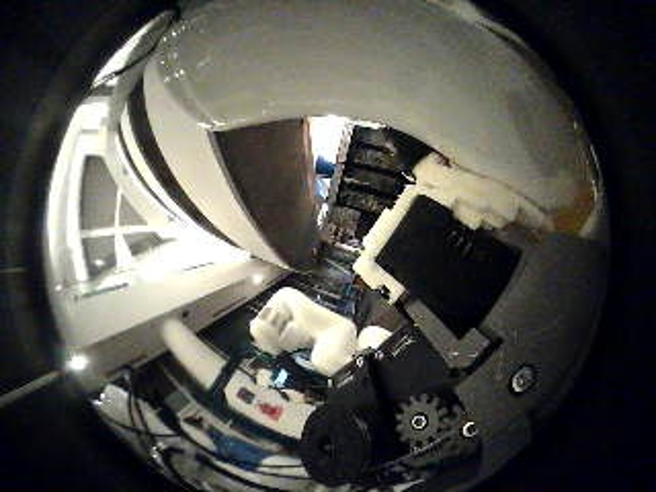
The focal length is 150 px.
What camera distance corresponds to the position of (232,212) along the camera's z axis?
1.82 metres

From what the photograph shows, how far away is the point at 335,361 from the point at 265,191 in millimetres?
2074

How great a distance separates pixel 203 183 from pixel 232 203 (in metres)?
0.44

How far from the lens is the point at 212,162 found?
111.6 cm

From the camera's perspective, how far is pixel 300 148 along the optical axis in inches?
89.88

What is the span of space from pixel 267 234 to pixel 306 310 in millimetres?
2157

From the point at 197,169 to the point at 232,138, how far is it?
54.8 centimetres

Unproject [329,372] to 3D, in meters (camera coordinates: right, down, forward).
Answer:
(0.005, 0.287, 0.284)

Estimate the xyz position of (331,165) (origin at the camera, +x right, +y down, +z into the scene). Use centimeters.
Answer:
(10.5, -188.3, 353.9)

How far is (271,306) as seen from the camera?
0.40 m

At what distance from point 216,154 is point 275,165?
945 mm

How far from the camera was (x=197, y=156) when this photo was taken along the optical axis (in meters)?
1.09

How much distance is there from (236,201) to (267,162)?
0.63 meters

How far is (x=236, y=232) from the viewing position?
8.231 ft

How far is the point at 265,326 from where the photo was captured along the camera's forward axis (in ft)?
1.15

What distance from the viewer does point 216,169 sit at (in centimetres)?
117.5

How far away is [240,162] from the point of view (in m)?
1.36

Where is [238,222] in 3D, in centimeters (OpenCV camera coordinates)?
(-125.9, -29.2, 204.8)
